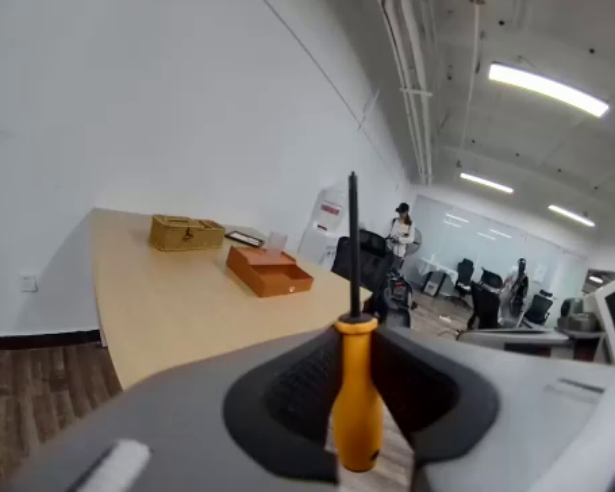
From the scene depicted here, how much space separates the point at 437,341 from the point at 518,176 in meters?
5.837

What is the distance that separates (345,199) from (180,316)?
1768 millimetres

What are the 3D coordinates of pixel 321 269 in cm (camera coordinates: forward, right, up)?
(113.3, 7.3, -13.2)

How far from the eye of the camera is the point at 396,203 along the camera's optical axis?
13.929 feet

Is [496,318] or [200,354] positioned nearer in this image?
[200,354]

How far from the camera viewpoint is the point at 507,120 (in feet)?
6.820

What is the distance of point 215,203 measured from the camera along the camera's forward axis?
4.045 feet

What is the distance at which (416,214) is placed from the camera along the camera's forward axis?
452.8 cm

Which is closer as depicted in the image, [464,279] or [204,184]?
[204,184]

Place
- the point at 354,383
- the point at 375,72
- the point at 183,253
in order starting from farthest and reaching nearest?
the point at 375,72 → the point at 183,253 → the point at 354,383

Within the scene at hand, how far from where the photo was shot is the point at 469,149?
129.32 inches

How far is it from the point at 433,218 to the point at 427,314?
8.404 ft

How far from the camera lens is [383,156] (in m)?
2.839

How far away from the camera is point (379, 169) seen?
2.929m

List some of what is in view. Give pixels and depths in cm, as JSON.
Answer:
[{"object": "screwdriver", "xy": [354, 407], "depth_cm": 9.9}]

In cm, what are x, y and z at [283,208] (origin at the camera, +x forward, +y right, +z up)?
(172.3, -21.0, 31.3)

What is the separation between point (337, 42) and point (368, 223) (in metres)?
2.627

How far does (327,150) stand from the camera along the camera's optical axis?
1.841 meters
